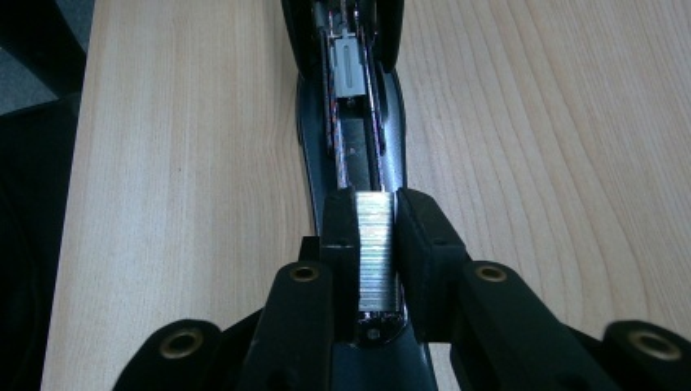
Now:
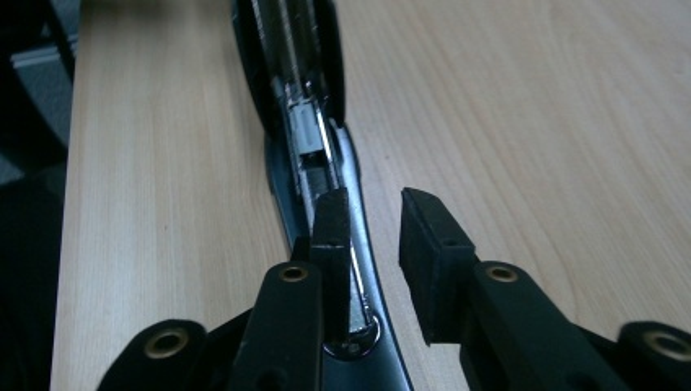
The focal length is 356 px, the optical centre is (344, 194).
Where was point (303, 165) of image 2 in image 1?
[339, 113]
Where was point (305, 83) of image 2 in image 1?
[353, 13]
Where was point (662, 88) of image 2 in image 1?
out of view
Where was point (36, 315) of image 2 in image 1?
[54, 242]
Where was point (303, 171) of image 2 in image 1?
[339, 120]
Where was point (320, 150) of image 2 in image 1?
[361, 96]
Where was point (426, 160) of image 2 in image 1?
[485, 124]
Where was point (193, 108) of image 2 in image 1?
[221, 36]
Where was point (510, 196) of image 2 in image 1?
[585, 180]
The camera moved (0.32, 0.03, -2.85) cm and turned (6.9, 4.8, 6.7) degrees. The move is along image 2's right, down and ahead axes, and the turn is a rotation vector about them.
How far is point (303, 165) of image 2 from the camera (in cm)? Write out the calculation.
In image 1: (339, 113)
Lens distortion: small
Corrected for the turn = (339, 113) rotated by (-6.9, -4.8, -6.7) degrees = (303, 160)
Shift in y = 160 - 165 = -5 px, too small to triangulate
Depth ~ 17.4 cm
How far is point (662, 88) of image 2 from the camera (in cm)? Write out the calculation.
In image 1: out of view, so can't triangulate
Depth ~ 23.9 cm
